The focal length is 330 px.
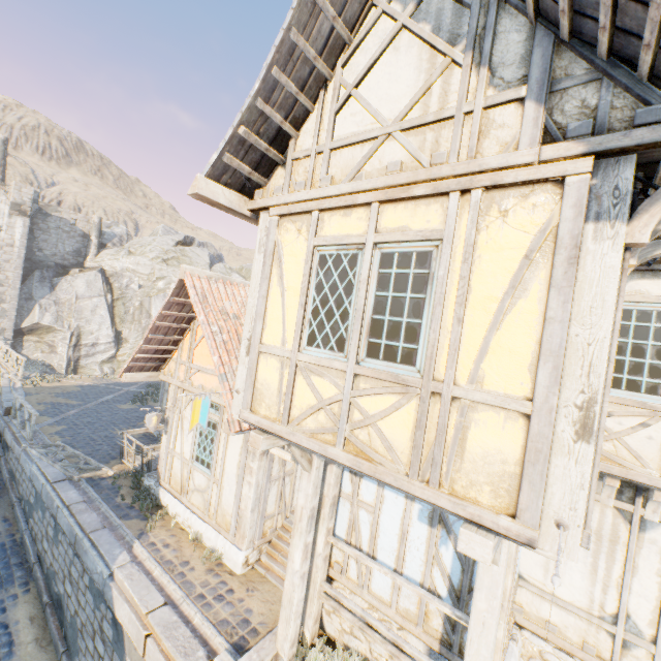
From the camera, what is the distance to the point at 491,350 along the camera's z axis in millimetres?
2848

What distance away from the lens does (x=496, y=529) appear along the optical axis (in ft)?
8.69

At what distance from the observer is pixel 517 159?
2.76 m

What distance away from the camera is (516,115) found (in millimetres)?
2857

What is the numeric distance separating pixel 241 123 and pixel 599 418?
15.6ft

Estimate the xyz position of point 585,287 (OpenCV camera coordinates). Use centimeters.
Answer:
(193, -32, 250)

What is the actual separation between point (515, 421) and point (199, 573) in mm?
7378

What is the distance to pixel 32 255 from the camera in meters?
34.5

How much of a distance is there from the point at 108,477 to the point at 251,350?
8.91 metres

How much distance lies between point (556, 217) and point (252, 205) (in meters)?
3.78

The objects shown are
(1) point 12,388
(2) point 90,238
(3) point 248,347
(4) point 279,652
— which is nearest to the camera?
(3) point 248,347

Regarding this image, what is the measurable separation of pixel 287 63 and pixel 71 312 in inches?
1615

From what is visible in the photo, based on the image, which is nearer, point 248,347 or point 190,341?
point 248,347

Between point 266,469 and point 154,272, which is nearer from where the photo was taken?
point 266,469

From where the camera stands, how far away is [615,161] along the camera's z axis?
2461 millimetres

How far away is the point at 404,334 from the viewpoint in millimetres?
3338

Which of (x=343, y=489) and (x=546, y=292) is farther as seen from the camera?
(x=343, y=489)

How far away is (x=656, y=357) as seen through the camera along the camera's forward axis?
4457 millimetres

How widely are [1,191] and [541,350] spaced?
1724 inches

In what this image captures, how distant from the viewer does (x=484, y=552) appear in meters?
2.63

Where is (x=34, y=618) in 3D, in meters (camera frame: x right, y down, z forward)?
(-7.30, 7.10, 8.16)

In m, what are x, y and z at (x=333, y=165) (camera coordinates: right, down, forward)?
(0.03, -2.02, 4.05)

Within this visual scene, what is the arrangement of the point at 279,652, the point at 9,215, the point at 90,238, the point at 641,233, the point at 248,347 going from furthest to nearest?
1. the point at 90,238
2. the point at 9,215
3. the point at 279,652
4. the point at 248,347
5. the point at 641,233
